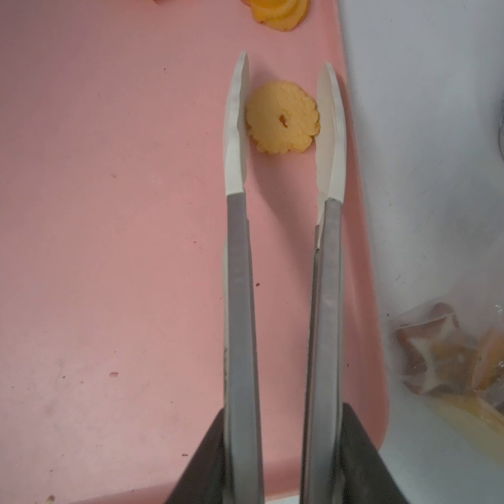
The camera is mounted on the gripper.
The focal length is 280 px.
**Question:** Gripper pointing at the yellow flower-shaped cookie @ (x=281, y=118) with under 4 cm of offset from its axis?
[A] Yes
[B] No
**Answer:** B

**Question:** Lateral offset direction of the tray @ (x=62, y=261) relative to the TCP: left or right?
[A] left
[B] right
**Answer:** A

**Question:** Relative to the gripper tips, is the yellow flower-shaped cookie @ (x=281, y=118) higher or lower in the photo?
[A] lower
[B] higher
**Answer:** B

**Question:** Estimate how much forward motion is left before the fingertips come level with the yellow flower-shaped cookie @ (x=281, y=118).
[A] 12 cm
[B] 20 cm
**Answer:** A

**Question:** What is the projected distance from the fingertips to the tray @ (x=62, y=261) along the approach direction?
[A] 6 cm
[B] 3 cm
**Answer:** A

